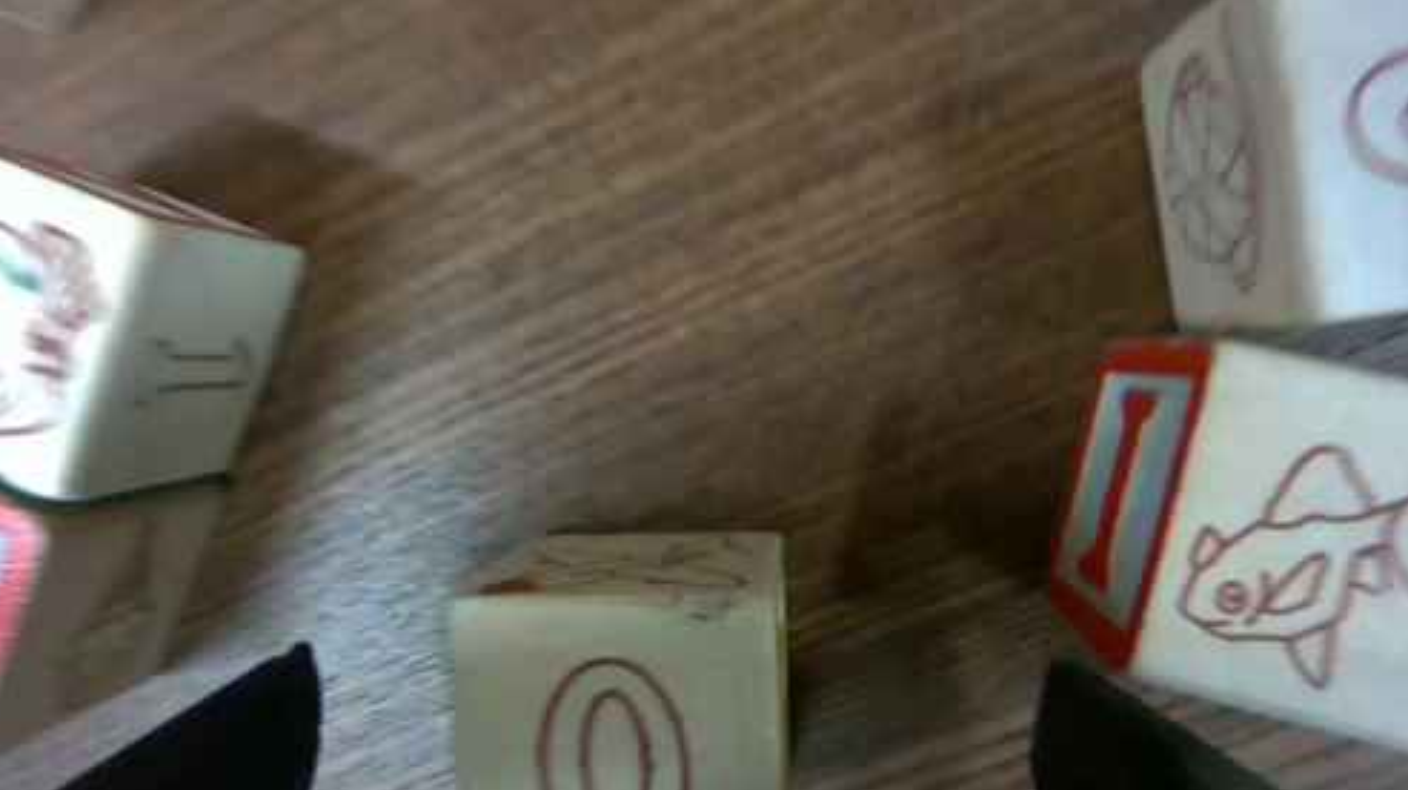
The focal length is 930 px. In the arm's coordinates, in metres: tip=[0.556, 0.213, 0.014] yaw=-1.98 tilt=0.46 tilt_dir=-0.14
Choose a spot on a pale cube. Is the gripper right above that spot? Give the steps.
Pale cube: pixel (1375, 93)
Going straight down, the gripper lands at: (673, 704)
Gap right in the picture ≈ 0.059 m
Gap up in the picture ≈ 0.057 m
Picture right, in the arm's axes = (cos(yaw), sin(yaw)) = (cos(-1.98), sin(-1.98)) = (-0.398, -0.917)
Picture up, in the arm's axes = (-sin(yaw), cos(yaw)) = (0.917, -0.398)
Move = gap right · picture right + gap up · picture up = 0.059 · (-0.398, -0.917) + 0.057 · (0.917, -0.398) = (0.029, -0.077) m
Target = tip + move = (0.556, 0.213) + (0.029, -0.077) = (0.585, 0.136) m
Distance to move = √(0.029² + (-0.077)²) = 0.082 m
Lined up (within 0.02 m)? 0.082 ≥ 0.02, so no
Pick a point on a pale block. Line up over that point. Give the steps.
Pale block: pixel (616, 628)
Going straight down, the gripper lands at: (673, 704)
Gap right in the picture ≈ -0.004 m
Gap up in the picture ≈ 0.011 m
Picture right, in the arm's axes = (cos(yaw), sin(yaw)) = (cos(-1.98), sin(-1.98)) = (-0.398, -0.917)
Picture up, in the arm's axes = (-sin(yaw), cos(yaw)) = (0.917, -0.398)
Move = gap right · picture right + gap up · picture up = -0.004 · (-0.398, -0.917) + 0.011 · (0.917, -0.398) = (0.012, -0.001) m
Target = tip + move = (0.556, 0.213) + (0.012, -0.001) = (0.568, 0.212) m
Distance to move = √(0.012² + (-0.001)²) = 0.012 m
Lined up to begin with (within 0.02 m)? 0.012 < 0.02, so yes
